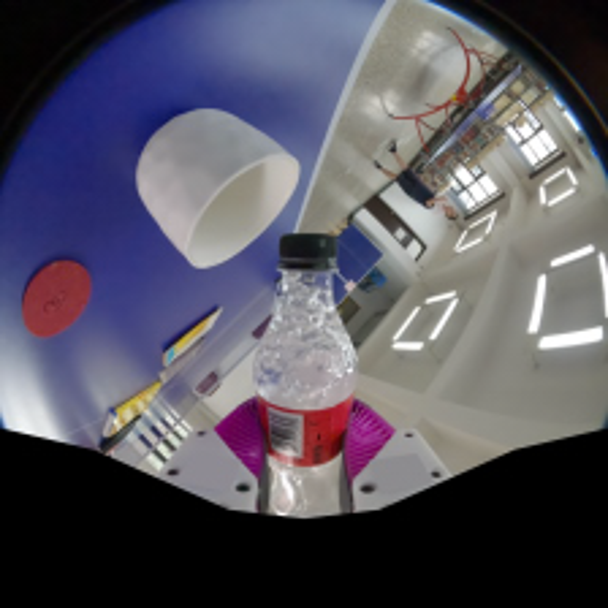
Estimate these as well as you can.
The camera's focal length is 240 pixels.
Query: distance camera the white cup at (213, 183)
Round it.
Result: 10 cm.
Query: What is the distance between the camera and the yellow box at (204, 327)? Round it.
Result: 64 cm.
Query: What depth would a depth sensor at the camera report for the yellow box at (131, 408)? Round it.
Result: 53 cm.
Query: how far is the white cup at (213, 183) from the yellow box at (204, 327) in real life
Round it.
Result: 61 cm.
